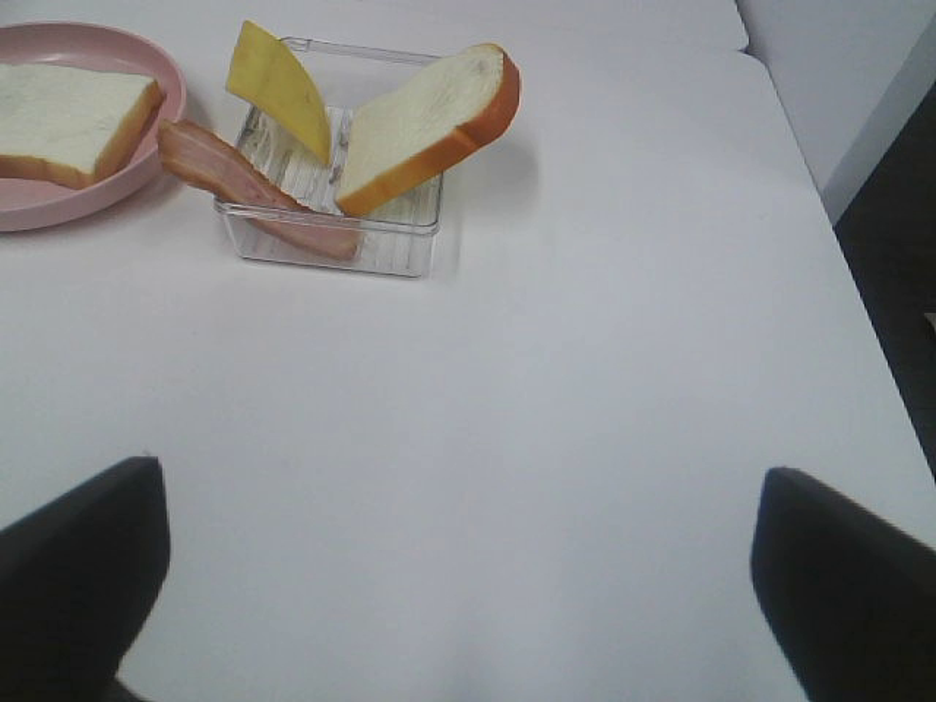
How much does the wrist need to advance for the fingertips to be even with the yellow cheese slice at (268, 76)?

0.419 m

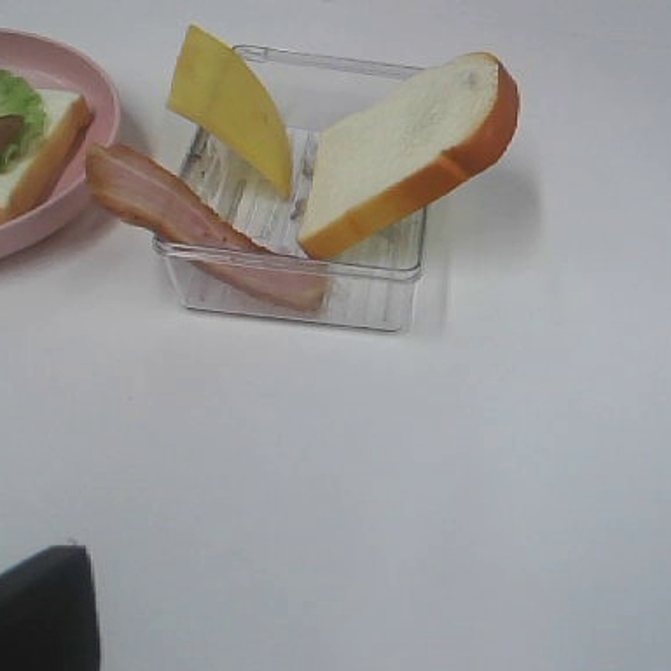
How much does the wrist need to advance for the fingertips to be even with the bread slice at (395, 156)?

0.367 m

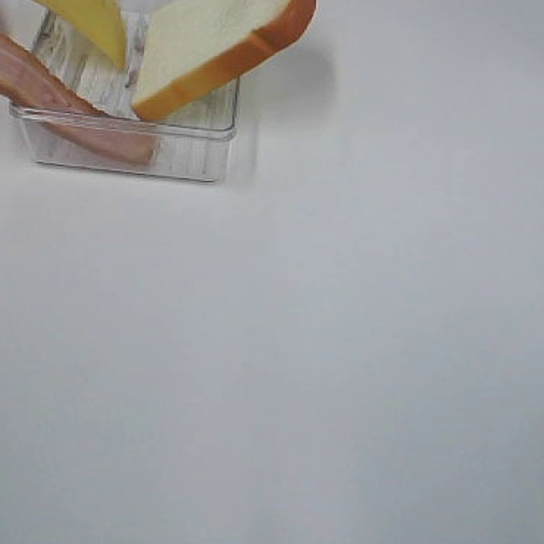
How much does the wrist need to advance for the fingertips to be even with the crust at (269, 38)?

0.339 m

